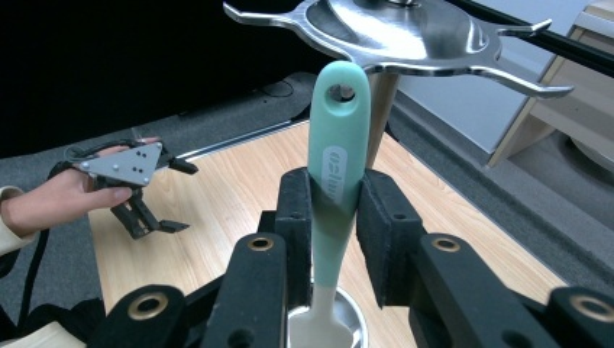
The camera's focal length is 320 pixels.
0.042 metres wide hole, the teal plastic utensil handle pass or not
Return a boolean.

true

